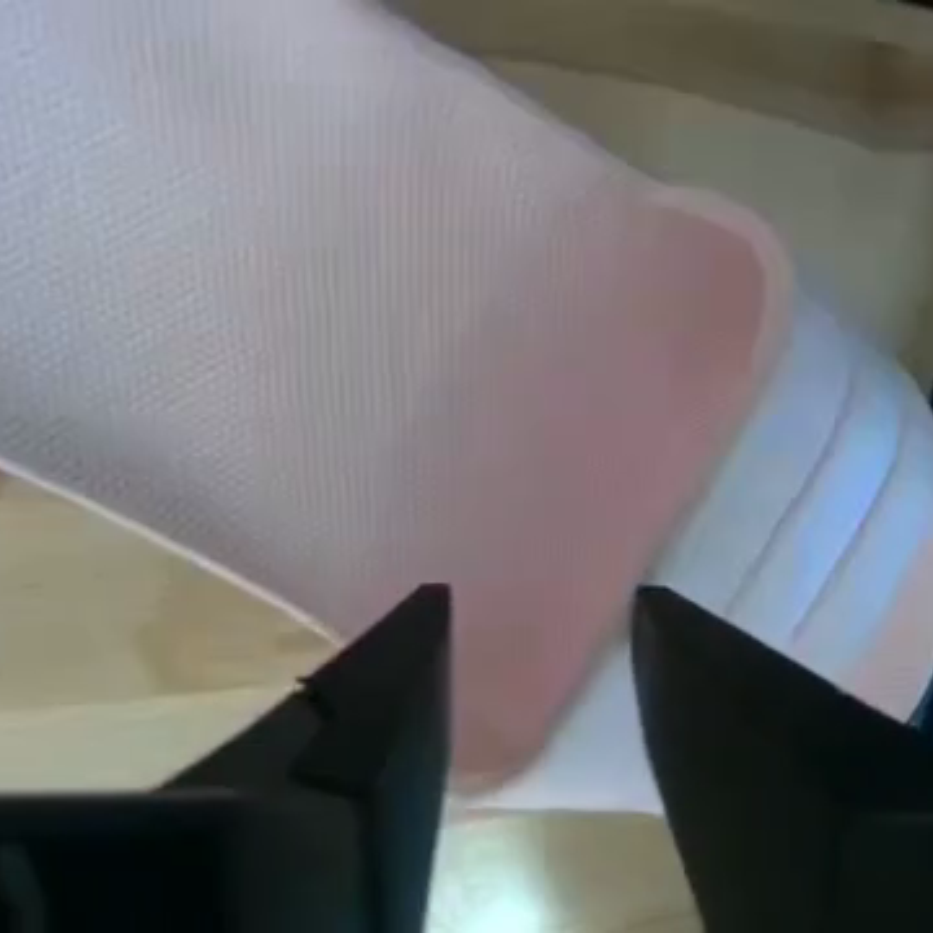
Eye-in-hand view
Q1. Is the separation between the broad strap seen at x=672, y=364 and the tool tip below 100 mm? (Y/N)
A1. Y

